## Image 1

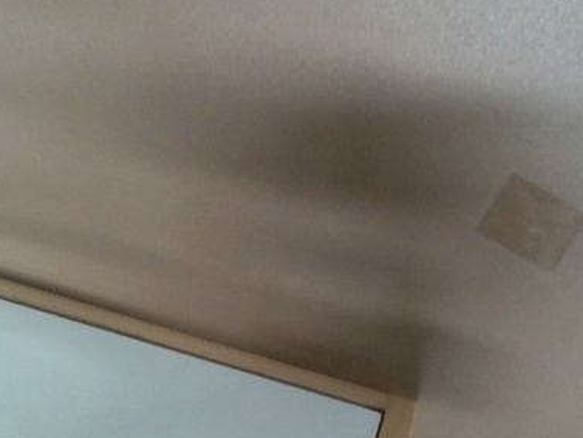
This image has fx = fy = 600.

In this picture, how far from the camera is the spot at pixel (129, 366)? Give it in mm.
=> 219 mm
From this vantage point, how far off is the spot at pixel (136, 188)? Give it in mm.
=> 235 mm
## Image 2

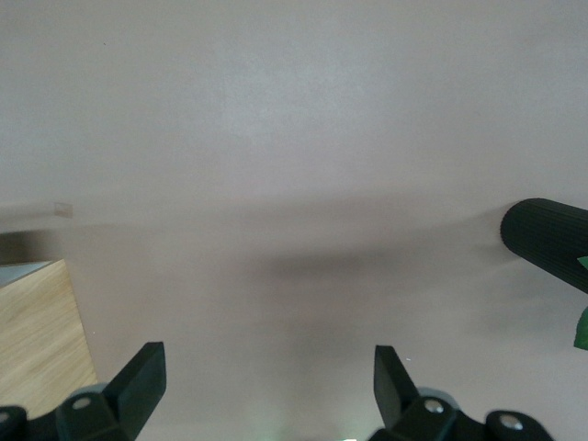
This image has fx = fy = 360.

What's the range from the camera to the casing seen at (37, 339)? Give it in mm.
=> 513 mm
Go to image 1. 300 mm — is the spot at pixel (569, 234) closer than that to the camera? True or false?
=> true
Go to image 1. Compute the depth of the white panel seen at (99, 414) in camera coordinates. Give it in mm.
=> 196 mm
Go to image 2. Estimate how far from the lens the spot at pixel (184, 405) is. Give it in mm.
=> 644 mm
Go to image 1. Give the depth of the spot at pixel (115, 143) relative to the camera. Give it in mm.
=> 233 mm
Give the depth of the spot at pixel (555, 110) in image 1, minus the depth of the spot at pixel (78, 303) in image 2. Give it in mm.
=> -414 mm
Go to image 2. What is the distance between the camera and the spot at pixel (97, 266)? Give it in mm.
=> 584 mm
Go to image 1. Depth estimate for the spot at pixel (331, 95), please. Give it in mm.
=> 205 mm
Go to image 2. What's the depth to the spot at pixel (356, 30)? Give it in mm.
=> 496 mm
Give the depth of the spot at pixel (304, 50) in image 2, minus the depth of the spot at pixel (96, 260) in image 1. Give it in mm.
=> 254 mm
